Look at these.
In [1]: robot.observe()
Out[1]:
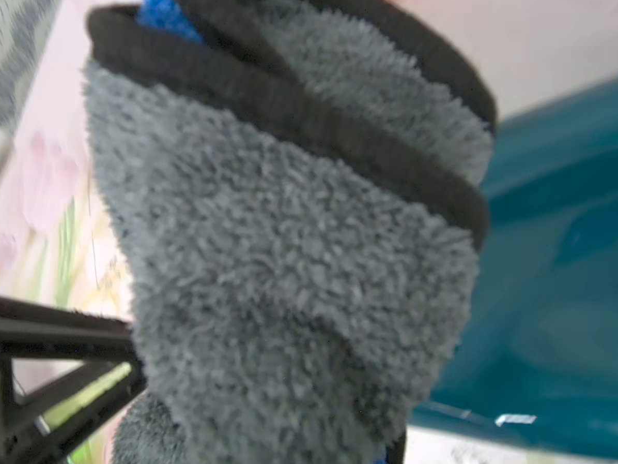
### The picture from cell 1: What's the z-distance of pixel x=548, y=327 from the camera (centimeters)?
18 centimeters

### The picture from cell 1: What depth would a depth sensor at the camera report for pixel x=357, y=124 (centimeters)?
5 centimeters

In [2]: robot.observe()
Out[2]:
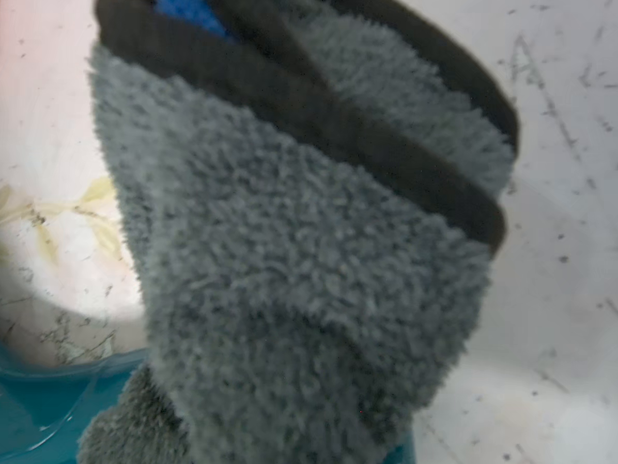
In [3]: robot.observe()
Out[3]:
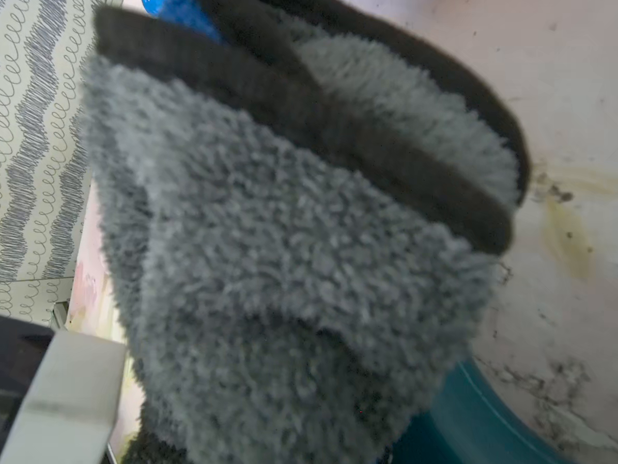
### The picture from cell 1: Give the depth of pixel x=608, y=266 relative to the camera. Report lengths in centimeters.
17 centimeters

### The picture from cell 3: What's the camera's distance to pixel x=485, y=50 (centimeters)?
13 centimeters

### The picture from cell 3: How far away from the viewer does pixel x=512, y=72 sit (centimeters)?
13 centimeters

